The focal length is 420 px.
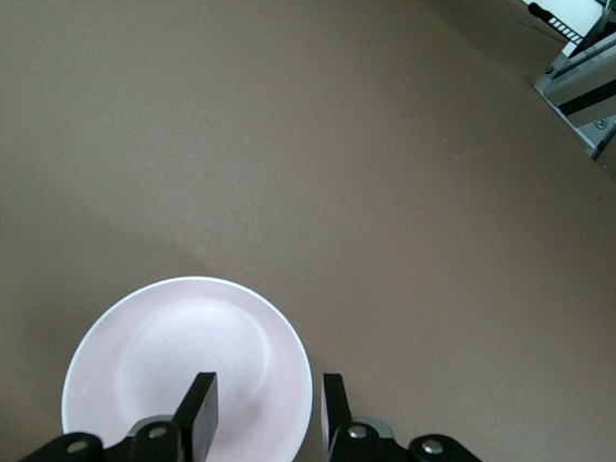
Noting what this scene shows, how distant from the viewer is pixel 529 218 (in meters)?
0.307

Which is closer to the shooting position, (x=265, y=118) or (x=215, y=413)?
(x=215, y=413)

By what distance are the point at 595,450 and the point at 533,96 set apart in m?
0.259

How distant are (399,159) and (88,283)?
21.3 cm

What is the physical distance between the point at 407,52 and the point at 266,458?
275mm

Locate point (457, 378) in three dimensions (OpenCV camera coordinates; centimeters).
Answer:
(10.1, 10.0, 28.6)

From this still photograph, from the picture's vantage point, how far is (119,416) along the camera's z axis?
0.220 m

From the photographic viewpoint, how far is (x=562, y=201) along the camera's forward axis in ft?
1.030

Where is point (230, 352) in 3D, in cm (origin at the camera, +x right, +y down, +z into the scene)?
(-4.5, 7.1, 24.5)

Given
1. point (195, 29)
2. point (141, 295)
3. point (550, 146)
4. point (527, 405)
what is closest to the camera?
point (141, 295)

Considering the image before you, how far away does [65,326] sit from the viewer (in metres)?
0.238

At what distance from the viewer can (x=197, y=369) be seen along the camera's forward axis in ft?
0.791

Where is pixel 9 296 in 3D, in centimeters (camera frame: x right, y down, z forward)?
(-17.1, 3.8, 23.4)

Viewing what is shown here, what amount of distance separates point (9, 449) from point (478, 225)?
0.320m

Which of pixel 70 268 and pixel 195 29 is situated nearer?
pixel 70 268

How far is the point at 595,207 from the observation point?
32.0cm

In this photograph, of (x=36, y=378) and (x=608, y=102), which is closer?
(x=36, y=378)

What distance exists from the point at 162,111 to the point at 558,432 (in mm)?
346

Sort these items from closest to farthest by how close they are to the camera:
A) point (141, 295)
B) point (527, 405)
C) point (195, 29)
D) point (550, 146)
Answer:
point (141, 295) → point (195, 29) → point (527, 405) → point (550, 146)

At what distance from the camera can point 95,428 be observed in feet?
0.676

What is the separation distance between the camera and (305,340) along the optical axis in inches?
10.50

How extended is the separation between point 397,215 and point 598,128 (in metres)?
0.174

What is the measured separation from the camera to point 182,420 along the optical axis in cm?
12.2
